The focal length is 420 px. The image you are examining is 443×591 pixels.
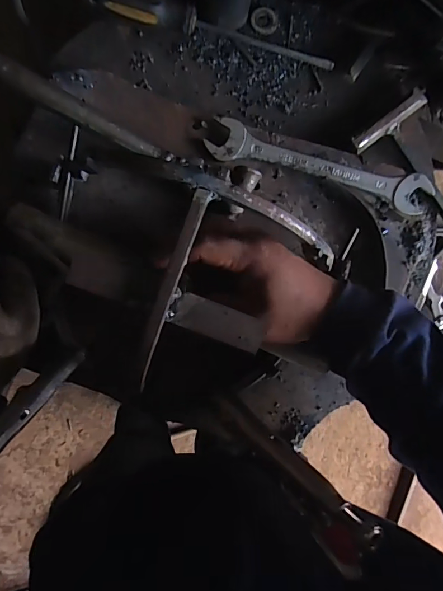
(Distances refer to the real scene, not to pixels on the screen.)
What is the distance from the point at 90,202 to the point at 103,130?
66 mm

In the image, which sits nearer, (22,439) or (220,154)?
(220,154)

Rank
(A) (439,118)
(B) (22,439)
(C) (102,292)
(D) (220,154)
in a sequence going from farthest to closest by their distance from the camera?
(B) (22,439) → (A) (439,118) → (D) (220,154) → (C) (102,292)

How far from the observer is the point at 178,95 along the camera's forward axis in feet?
1.367

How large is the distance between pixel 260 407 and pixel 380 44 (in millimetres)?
386

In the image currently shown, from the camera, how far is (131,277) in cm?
29.1

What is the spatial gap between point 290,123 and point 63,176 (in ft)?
0.740

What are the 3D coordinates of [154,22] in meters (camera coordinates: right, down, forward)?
(-0.063, -0.258, 0.398)

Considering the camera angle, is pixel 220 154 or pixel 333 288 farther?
pixel 220 154

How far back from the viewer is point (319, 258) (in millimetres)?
318

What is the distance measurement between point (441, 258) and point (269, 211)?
0.554m

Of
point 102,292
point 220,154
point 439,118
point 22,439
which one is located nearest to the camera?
point 102,292

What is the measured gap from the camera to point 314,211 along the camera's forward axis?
0.404 meters

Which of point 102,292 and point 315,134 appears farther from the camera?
point 315,134

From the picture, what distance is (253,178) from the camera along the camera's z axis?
1.239ft

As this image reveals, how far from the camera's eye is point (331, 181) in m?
0.390

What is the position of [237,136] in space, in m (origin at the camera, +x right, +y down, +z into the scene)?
(0.015, -0.146, 0.387)

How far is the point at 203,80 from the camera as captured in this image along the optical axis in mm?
418

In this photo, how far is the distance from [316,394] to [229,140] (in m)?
0.250

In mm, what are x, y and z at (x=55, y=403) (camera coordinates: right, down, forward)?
(-468, 303, 1182)

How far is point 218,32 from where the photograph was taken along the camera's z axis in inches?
16.38

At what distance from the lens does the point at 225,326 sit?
0.296 metres

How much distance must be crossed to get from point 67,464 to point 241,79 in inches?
44.78
